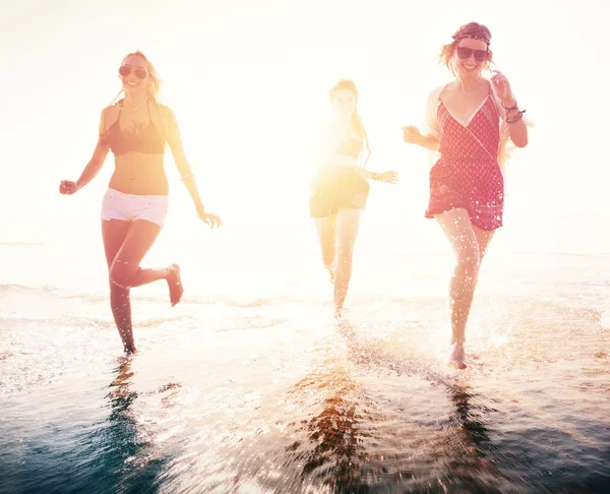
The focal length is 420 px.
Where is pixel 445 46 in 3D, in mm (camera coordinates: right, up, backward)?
(1128, 1609, -3326)

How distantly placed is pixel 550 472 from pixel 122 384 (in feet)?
7.08

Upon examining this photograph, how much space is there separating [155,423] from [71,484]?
19.6 inches

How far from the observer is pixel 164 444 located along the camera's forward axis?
1642mm

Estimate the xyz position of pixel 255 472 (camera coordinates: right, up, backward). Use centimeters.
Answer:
(-17, -78, -143)

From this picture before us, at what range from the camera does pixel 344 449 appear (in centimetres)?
156

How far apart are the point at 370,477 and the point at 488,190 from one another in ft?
7.76

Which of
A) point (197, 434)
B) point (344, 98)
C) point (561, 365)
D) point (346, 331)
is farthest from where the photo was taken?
point (344, 98)

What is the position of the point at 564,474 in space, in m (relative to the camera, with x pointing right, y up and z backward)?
(0.85, -0.74, -1.36)

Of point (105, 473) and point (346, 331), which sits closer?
point (105, 473)

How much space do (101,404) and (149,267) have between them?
158 centimetres

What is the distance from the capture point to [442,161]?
3.19 metres

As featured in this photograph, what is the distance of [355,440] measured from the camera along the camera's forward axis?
164 cm

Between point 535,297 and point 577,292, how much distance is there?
875mm

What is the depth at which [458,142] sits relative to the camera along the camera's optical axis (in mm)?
3111

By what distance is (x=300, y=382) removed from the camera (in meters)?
2.39

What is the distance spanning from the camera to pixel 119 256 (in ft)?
10.7

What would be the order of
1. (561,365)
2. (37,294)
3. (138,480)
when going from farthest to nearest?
(37,294) → (561,365) → (138,480)

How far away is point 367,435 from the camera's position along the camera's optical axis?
168 centimetres

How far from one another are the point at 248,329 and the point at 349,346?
1.21 metres

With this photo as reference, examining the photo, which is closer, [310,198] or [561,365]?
[561,365]

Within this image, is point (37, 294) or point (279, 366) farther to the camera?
point (37, 294)

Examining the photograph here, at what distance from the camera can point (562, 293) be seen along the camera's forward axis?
19.7ft
